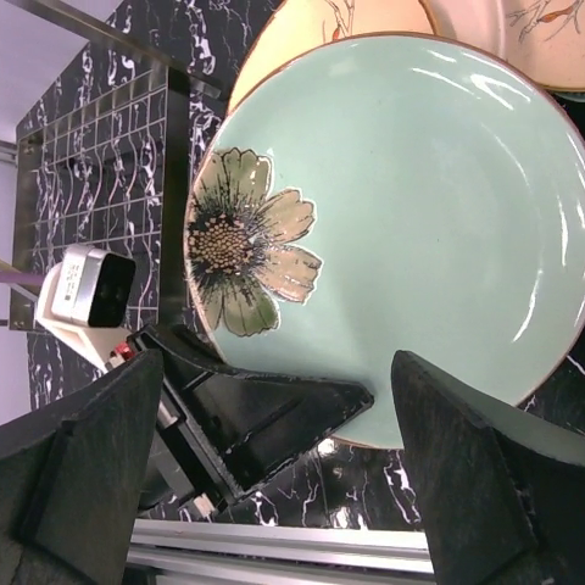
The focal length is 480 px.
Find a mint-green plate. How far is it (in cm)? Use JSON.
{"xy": [396, 195], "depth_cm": 23.9}
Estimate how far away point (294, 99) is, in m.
0.23
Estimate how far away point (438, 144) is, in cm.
22.2
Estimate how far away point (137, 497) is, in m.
0.12
